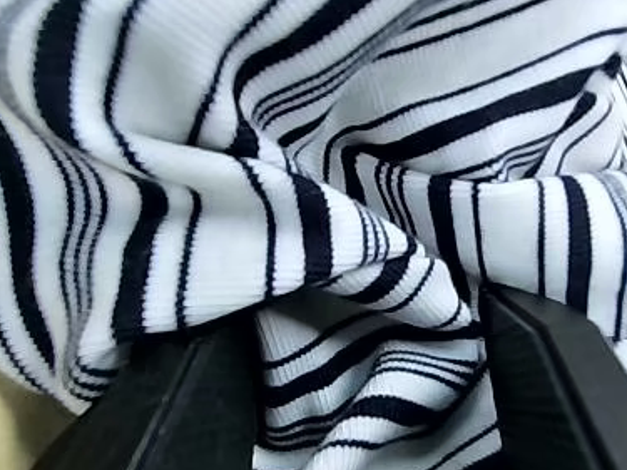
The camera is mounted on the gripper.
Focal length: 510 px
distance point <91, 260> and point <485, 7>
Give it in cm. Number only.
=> 6.7
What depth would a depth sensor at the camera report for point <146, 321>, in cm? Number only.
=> 7.3
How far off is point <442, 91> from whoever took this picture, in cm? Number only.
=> 8.0
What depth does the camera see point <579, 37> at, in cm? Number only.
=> 7.8
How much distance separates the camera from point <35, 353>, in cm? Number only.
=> 7.9
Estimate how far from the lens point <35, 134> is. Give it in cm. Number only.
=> 7.2
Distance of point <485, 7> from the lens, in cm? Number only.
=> 7.5
